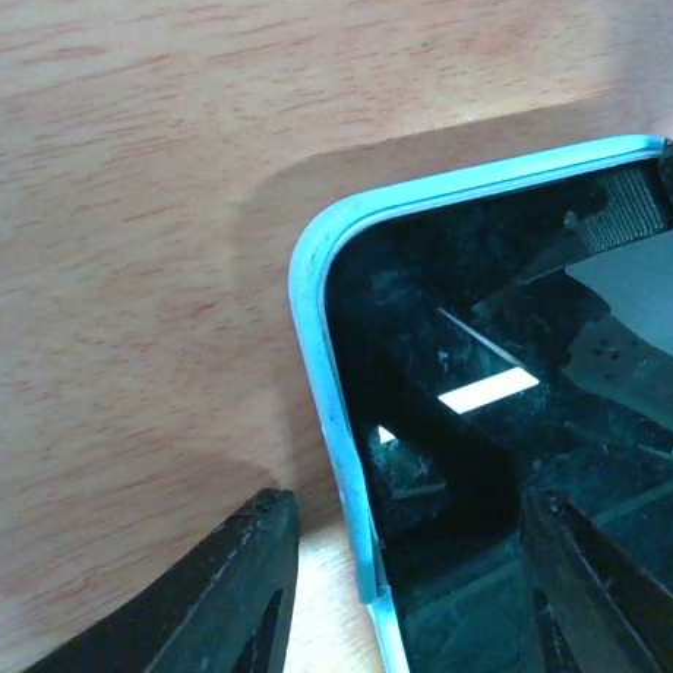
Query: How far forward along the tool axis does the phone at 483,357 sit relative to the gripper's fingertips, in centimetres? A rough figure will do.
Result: 1 cm.
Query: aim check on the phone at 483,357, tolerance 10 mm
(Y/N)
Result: N.
